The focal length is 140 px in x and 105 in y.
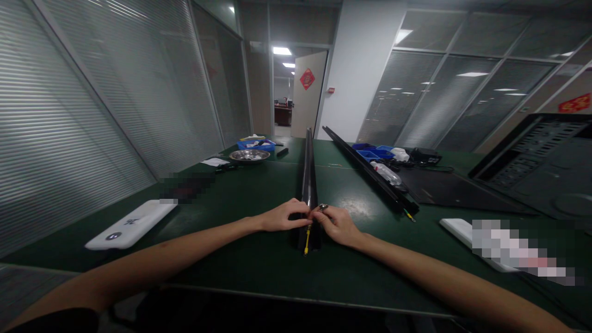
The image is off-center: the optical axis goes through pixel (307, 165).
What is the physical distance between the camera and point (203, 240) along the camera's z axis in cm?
26.7

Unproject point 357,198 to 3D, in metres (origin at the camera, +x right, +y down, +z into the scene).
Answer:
(0.184, 0.158, 0.525)

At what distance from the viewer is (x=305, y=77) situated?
2.838 m

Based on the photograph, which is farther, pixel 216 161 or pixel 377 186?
pixel 216 161

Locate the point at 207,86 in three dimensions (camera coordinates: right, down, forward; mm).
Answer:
(-1242, -1315, 1793)

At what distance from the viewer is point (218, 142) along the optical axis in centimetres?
228.9

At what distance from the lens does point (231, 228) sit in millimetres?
300

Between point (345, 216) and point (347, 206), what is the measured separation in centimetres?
16.4

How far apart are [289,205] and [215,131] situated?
7.869ft

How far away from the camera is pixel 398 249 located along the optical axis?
28.7 centimetres

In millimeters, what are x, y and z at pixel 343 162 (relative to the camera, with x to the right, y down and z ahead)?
(215, -22, 837)

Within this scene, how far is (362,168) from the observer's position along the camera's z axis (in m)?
0.734

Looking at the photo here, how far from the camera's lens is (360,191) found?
584mm

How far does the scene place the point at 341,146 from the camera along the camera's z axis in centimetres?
107.9

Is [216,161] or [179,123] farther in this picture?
[179,123]

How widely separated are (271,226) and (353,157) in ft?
2.289

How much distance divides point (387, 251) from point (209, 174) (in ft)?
2.145

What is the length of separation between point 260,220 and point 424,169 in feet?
3.293

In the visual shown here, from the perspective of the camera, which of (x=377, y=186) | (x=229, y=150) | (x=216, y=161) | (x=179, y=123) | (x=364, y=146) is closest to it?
(x=377, y=186)

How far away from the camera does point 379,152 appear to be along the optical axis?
37.10 inches

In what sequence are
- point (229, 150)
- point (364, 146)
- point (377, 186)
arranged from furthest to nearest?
point (364, 146) > point (229, 150) > point (377, 186)

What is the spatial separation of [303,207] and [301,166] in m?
0.383

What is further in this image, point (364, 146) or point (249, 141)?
point (364, 146)
